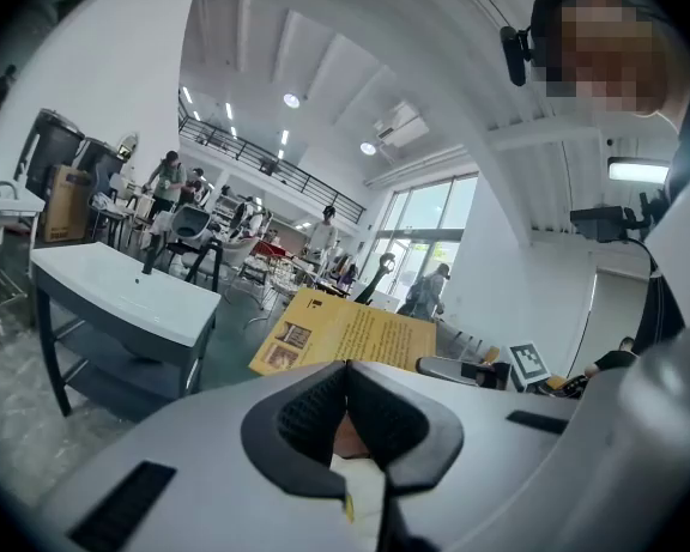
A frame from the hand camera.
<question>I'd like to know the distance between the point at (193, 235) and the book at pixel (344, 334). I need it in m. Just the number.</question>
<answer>1.86</answer>
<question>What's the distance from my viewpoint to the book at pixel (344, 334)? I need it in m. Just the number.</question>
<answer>0.24</answer>
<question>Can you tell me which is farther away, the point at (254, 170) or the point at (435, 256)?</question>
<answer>point at (254, 170)</answer>
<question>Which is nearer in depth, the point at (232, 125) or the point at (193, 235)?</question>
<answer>point at (193, 235)</answer>
